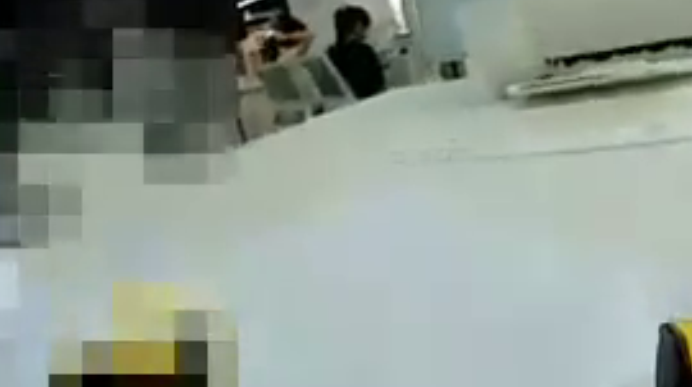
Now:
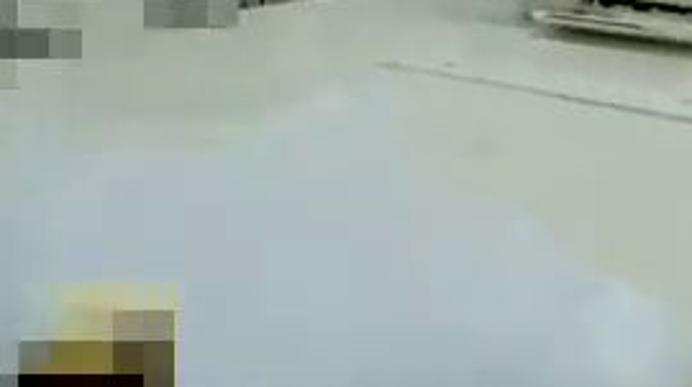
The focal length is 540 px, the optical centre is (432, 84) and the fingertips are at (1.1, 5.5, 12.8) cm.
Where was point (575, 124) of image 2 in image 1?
[568, 170]
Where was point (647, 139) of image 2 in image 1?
[631, 165]
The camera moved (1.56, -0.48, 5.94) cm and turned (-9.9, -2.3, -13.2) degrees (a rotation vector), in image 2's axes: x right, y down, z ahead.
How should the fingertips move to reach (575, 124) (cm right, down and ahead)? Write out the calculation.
In image 1: (568, 170)
Lens distortion: too large to triangulate
Depth ~ 31.9 cm
Right of the camera ~ 8.6 cm
Down from the camera ~ 2.4 cm
From the fingertips = (right, down, depth) - fingertips = (8.6, 2.4, 31.9) - (1.1, 5.5, 12.8) = (7.5, -3.1, 19.1) cm
Would closing now pinch that exact spot? no
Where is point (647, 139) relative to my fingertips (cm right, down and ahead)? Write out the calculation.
In image 1: (631, 165)
Lens distortion: too large to triangulate
Depth ~ 29.0 cm
Right of the camera ~ 12.2 cm
Down from the camera ~ 3.2 cm
From the fingertips = (right, down, depth) - fingertips = (12.2, 3.2, 29.0) - (1.1, 5.5, 12.8) = (11.1, -2.3, 16.2) cm
Would closing now pinch that exact spot? no
